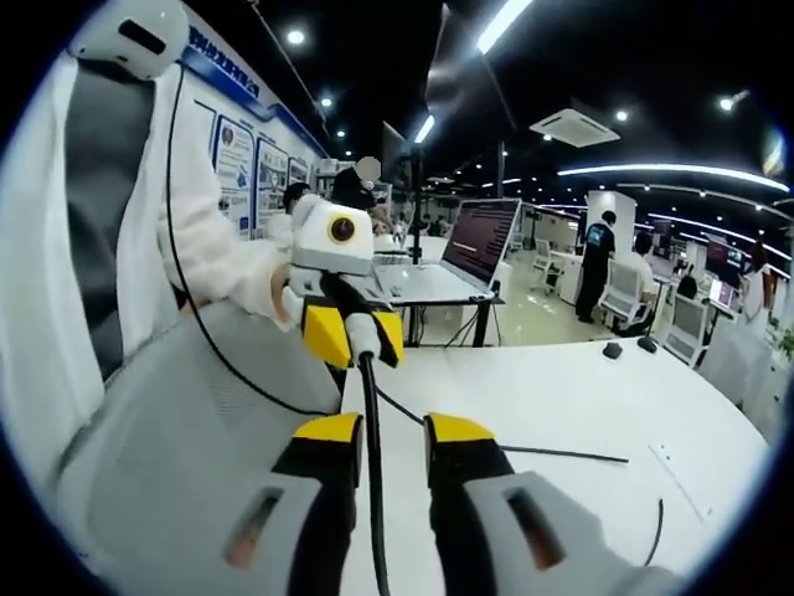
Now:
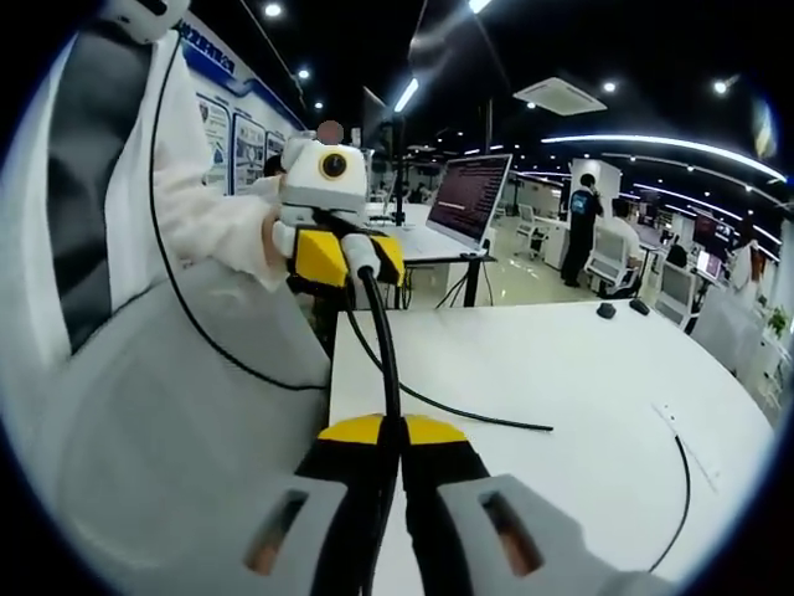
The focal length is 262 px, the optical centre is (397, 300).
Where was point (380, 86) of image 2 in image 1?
[400, 116]
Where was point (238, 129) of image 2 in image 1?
[262, 154]
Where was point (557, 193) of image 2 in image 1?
[574, 225]
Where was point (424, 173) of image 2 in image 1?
[444, 205]
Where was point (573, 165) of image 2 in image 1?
[589, 197]
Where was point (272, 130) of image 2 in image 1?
[295, 157]
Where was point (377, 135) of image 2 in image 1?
[396, 169]
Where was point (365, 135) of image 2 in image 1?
[385, 168]
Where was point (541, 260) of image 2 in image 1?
[556, 295]
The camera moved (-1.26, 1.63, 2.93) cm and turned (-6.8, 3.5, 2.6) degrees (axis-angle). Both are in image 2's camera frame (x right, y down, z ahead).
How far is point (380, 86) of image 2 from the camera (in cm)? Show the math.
Same point in image 1: (400, 116)
Lens distortion: too large to triangulate
Depth by eye ≈ 296.8 cm
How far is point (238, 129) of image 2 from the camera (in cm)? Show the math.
Same point in image 1: (262, 154)
Lens distortion: too large to triangulate
Depth by eye ≈ 186.8 cm
